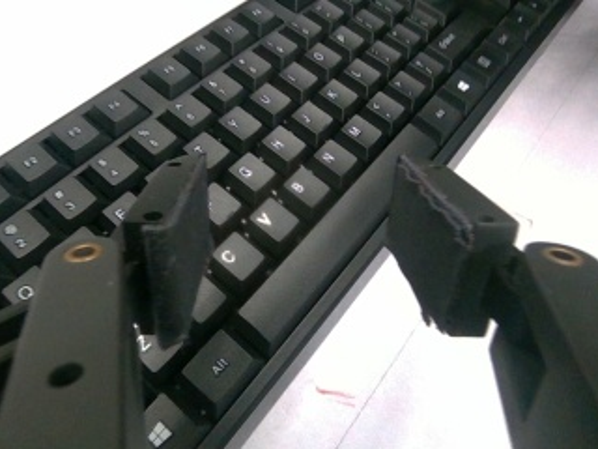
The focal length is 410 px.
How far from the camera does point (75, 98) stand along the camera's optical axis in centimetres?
18.1

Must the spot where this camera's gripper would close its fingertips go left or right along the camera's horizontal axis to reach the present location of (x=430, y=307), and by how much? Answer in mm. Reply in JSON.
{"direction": "right", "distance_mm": 31}

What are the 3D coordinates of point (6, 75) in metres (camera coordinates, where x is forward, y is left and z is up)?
(0.182, 0.138, 0.070)

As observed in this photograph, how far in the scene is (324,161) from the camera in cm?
15.8

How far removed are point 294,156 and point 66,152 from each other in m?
0.085

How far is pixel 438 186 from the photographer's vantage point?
0.300 ft

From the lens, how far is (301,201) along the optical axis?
14.8 centimetres

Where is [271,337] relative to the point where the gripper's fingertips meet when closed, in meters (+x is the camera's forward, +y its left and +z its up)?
(0.017, 0.006, -0.040)

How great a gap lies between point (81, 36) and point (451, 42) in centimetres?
18.9

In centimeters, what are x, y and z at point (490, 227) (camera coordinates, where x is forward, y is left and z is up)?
(7.7, -3.5, -0.1)

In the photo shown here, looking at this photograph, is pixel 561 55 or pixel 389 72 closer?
pixel 389 72

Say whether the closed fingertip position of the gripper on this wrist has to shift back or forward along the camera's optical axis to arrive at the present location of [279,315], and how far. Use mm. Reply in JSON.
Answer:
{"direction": "forward", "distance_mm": 21}

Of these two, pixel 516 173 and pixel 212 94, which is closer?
pixel 212 94

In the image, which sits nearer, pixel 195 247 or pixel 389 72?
pixel 195 247

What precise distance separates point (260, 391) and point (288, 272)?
0.038m

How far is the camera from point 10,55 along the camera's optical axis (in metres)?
0.189

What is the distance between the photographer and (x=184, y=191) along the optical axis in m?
0.087

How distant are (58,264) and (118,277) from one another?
13mm

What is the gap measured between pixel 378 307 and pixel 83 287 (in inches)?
4.42

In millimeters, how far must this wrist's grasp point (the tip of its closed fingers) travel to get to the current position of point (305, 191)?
43

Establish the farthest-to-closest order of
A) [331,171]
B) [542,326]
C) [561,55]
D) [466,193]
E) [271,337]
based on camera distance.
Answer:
[561,55] → [331,171] → [271,337] → [466,193] → [542,326]

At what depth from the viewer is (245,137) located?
0.157 meters

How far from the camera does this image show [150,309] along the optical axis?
0.263 ft

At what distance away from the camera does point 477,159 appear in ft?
0.648

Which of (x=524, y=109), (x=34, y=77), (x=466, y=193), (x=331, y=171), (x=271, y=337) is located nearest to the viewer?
(x=466, y=193)

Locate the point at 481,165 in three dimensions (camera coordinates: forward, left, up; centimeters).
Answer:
(19.6, -8.5, 2.8)
